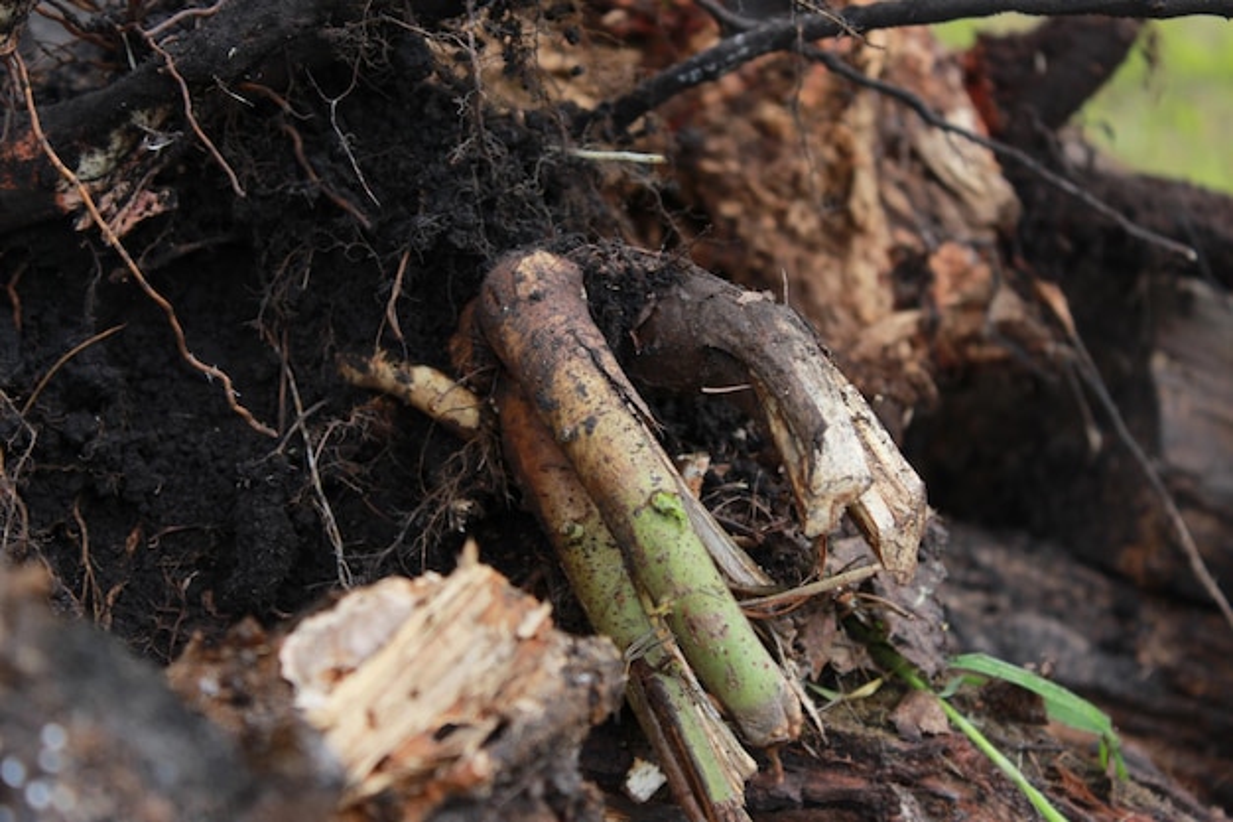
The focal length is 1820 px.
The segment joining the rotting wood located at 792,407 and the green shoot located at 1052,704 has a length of 18.1 centimetres.
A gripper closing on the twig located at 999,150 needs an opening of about 0.4 centimetres.
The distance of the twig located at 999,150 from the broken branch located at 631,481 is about 22.1 centimetres.
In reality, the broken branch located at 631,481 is 2.0 centimetres wide.
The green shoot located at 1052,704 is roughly 0.8 centimetres across.
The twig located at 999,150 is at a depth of 59.0 centimetres.
